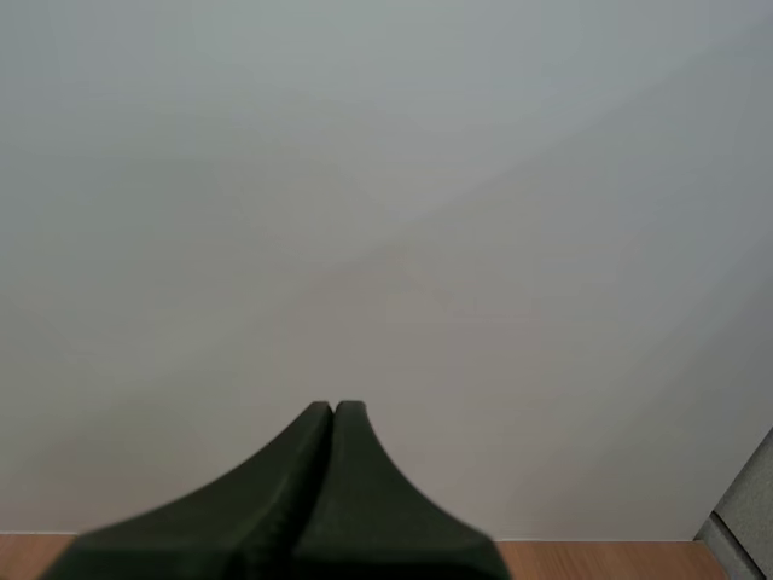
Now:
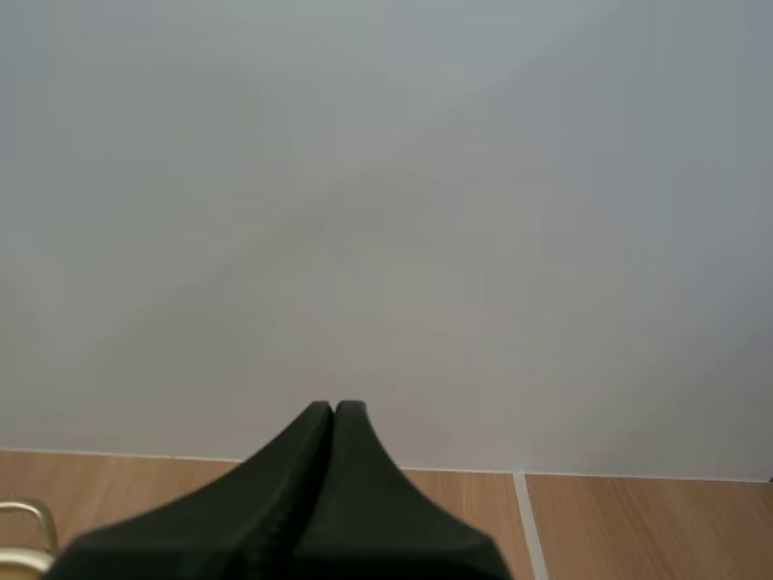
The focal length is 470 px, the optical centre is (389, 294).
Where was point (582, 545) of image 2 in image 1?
out of view
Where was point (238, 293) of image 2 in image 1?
[215, 374]
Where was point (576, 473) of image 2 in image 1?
[522, 538]
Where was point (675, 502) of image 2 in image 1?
[611, 562]
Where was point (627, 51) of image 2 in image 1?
[518, 193]
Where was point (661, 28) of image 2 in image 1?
[540, 179]
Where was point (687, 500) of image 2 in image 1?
[622, 561]
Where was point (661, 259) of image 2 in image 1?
[566, 342]
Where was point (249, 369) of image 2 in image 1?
[220, 443]
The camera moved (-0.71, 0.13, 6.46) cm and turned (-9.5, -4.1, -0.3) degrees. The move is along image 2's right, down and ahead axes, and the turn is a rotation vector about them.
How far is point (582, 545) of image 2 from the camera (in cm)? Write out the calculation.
In image 1: out of view, so can't triangulate
Depth by eye ≈ 41.7 cm
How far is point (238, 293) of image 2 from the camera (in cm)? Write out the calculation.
In image 1: (215, 374)
Lens distortion: small
With the camera's turn undone = (215, 374) rotated by (9.5, 4.1, 0.3) degrees = (254, 294)
Disparity in x = 254 - 238 = 16 px
Pixels from centre = 254 - 389 = -135 px
Depth = (focal length × move right - pixels from centre × move ahead) / disparity = (470 × (-0.71) - (-135) × 6.46) / 16 = (-333.7 - (-872.1)) / 16 = 538.4 / 16 = 33.6 cm
